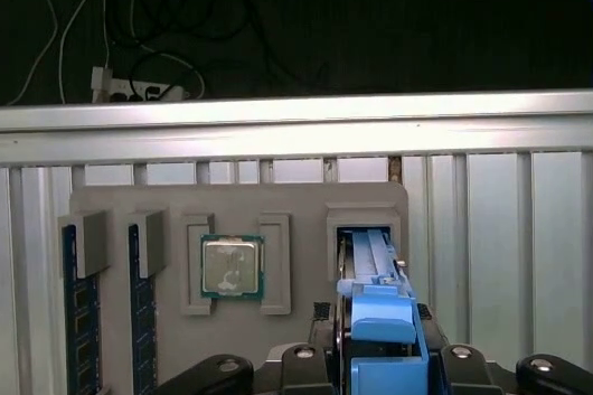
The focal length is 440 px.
the processor chip how wide
Answer in cm. No need to be exact. Format: JSON Answer: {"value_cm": 4}
Tell me the distance between the processor chip at pixel (231, 266) and the grey holder tray at pixel (294, 200). Answer in cm. No need to be exact. Format: JSON Answer: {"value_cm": 5}
How much distance separates the camera from the processor chip, in cm? No need to be exact. Format: JSON Answer: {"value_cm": 26}
Say which is more distant from the camera: the grey holder tray or the disk. Format: JSON Answer: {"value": "grey holder tray"}
